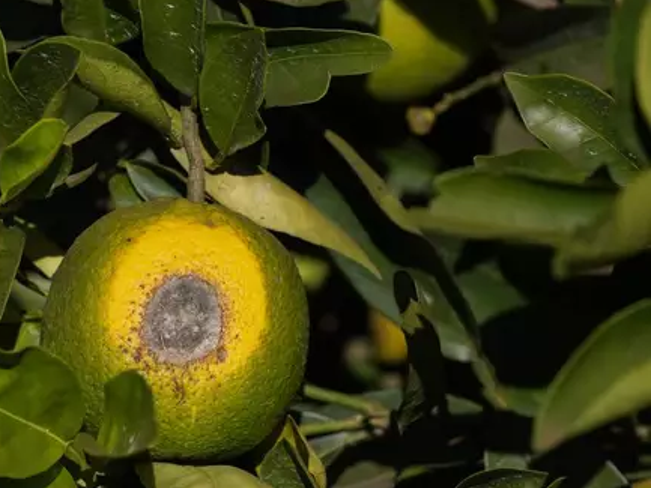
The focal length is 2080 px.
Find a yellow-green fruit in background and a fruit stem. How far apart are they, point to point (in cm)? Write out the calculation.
Yellow-green fruit in background: pixel (184, 323), depth ~ 56.5 cm
Fruit stem: pixel (193, 156), depth ~ 61.3 cm
Offset in the image plane ~ 4.7 cm
Depth offset = 61.3 - 56.5 = 4.8 cm
Total distance = sqrt(offset in the image plane**2 + depth offset**2) = sqrt(4.7**2 + 4.8**2) = 6.7 cm
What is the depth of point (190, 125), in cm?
61.8
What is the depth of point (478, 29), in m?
0.718
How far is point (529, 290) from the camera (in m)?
0.689
